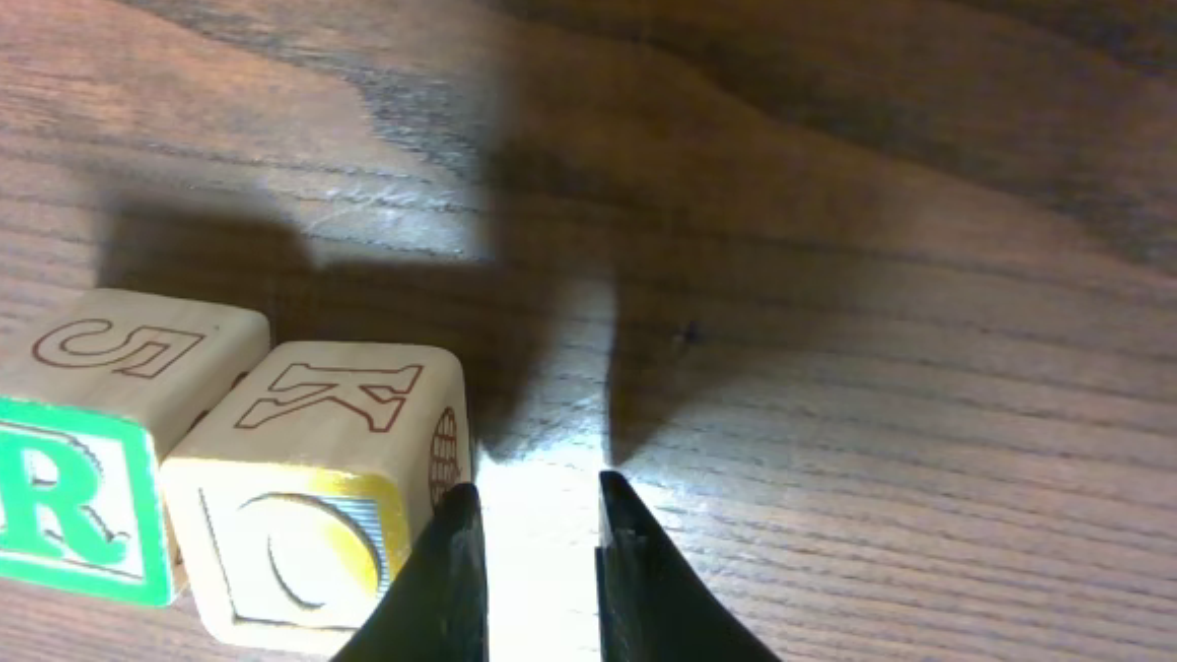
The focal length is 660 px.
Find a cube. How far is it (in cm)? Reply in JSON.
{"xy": [55, 419], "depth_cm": 7.6}
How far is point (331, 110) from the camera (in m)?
0.088
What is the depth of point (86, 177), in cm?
9.7
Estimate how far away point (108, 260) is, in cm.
10.2
